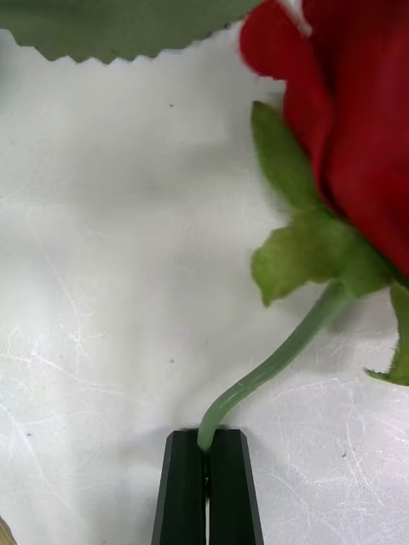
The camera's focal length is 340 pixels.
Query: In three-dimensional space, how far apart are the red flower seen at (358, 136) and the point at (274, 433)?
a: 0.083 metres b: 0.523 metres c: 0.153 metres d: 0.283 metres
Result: a
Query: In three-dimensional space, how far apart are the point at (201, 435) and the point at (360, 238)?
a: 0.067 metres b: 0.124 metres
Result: a
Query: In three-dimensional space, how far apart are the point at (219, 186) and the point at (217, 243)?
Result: 0.015 metres
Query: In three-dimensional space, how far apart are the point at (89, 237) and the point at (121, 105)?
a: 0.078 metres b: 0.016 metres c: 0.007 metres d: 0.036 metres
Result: d
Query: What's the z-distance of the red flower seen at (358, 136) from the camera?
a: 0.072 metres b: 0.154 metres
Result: a
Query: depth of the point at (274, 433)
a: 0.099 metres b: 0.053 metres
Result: a
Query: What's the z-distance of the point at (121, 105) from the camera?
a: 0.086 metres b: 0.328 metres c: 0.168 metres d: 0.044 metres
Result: a
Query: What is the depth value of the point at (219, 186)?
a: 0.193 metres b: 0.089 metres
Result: b
